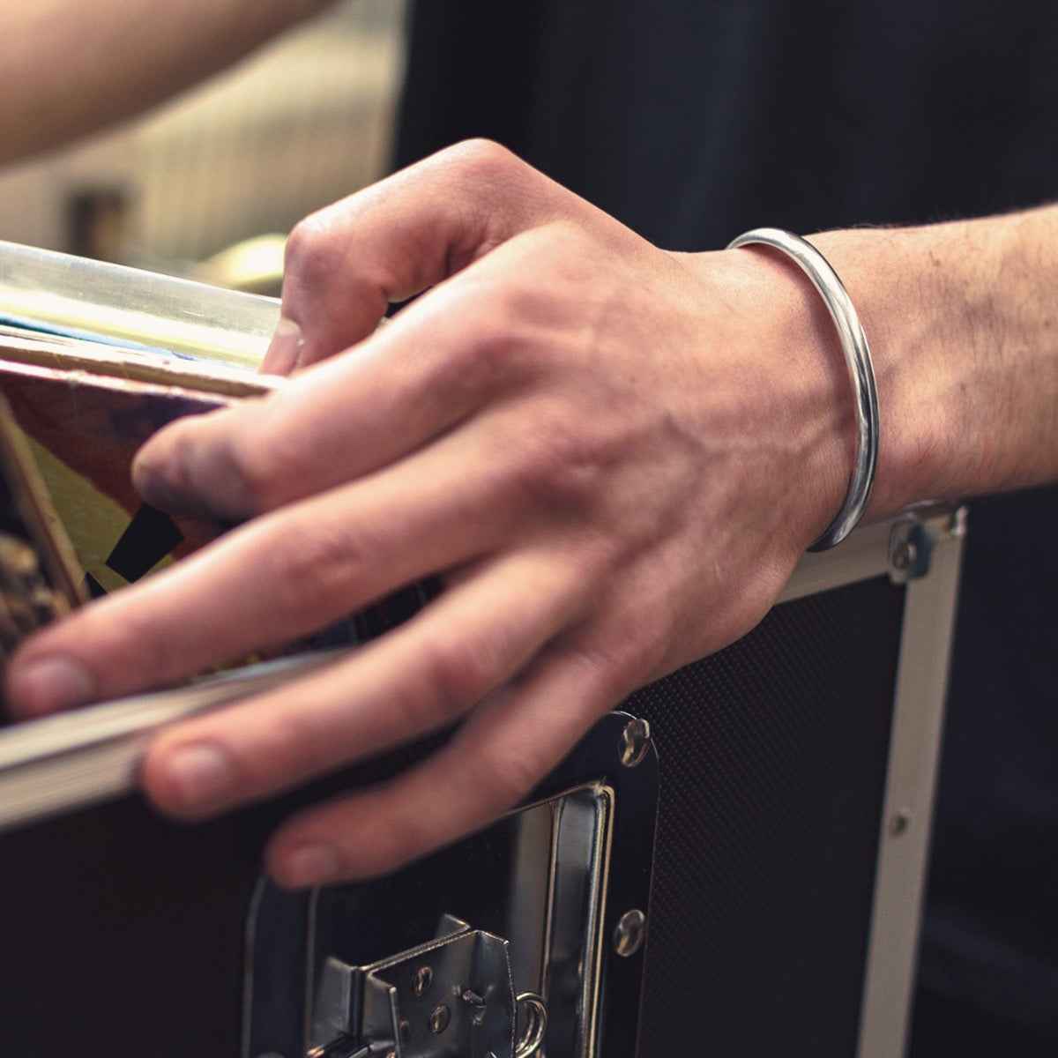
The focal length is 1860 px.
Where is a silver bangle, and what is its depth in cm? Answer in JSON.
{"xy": [855, 370], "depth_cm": 36.8}
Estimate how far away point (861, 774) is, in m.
0.451
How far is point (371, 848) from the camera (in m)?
0.296
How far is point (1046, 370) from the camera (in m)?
0.425
